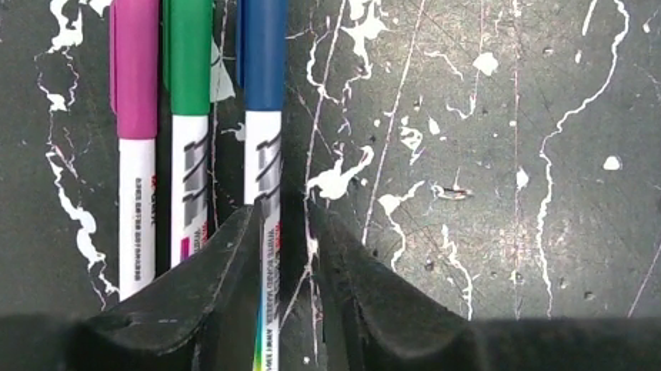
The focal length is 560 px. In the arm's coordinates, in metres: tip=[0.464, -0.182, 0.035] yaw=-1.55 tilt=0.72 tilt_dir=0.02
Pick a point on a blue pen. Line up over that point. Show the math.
Blue pen: at (263, 31)
Where the gripper would land: (289, 202)
Offset right in the image ≈ -0.007 m
Offset up in the image ≈ 0.049 m
Image right, in the arm's axes = (cos(yaw), sin(yaw)) = (cos(-1.55), sin(-1.55)) = (0.021, -1.000)
Image up, in the arm's axes = (-sin(yaw), cos(yaw)) = (1.000, 0.021)
Move = offset right * image right + offset up * image up = -0.007 * (0.021, -1.000) + 0.049 * (1.000, 0.021) = (0.049, 0.008) m
Goal = tip + move = (0.464, -0.182) + (0.049, 0.008) = (0.513, -0.174) m
Length of the move = sqrt(0.049^2 + 0.008^2) = 0.050 m
Already lined up (within 0.02 m)? 0.050 >= 0.02, so no
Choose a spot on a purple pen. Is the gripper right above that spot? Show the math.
Purple pen: at (135, 46)
Where the gripper would land: (289, 202)
Offset right in the image ≈ -0.042 m
Offset up in the image ≈ 0.046 m
Image right, in the arm's axes = (cos(yaw), sin(yaw)) = (cos(-1.55), sin(-1.55)) = (0.021, -1.000)
Image up, in the arm's axes = (-sin(yaw), cos(yaw)) = (1.000, 0.021)
Move = offset right * image right + offset up * image up = -0.042 * (0.021, -1.000) + 0.046 * (1.000, 0.021) = (0.045, 0.043) m
Goal = tip + move = (0.464, -0.182) + (0.045, 0.043) = (0.509, -0.139) m
Length of the move = sqrt(0.045^2 + 0.043^2) = 0.062 m
Lined up (within 0.02 m)? 0.062 >= 0.02, so no
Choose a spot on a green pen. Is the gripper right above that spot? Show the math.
Green pen: at (188, 31)
Where the gripper would land: (289, 202)
Offset right in the image ≈ -0.027 m
Offset up in the image ≈ 0.050 m
Image right, in the arm's axes = (cos(yaw), sin(yaw)) = (cos(-1.55), sin(-1.55)) = (0.021, -1.000)
Image up, in the arm's axes = (-sin(yaw), cos(yaw)) = (1.000, 0.021)
Move = offset right * image right + offset up * image up = -0.027 * (0.021, -1.000) + 0.050 * (1.000, 0.021) = (0.049, 0.028) m
Goal = tip + move = (0.464, -0.182) + (0.049, 0.028) = (0.513, -0.154) m
Length of the move = sqrt(0.049^2 + 0.028^2) = 0.056 m
Lined up (within 0.02 m)? 0.056 >= 0.02, so no
